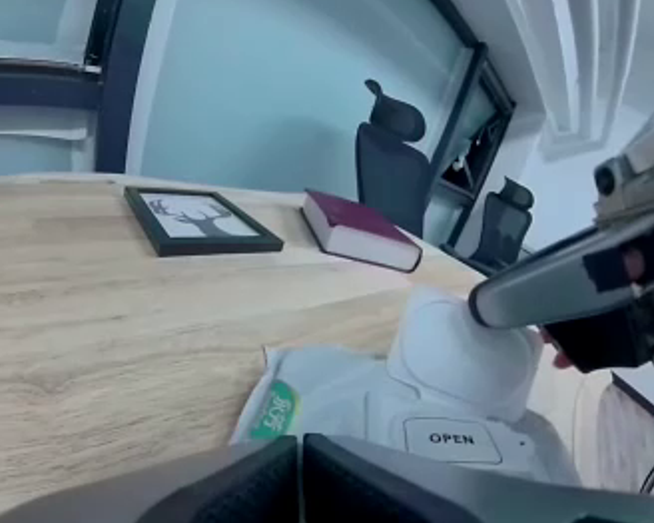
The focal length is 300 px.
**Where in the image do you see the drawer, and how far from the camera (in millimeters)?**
I don't see any drawer in this image.

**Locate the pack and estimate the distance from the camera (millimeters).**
353,402, 130 millimetres

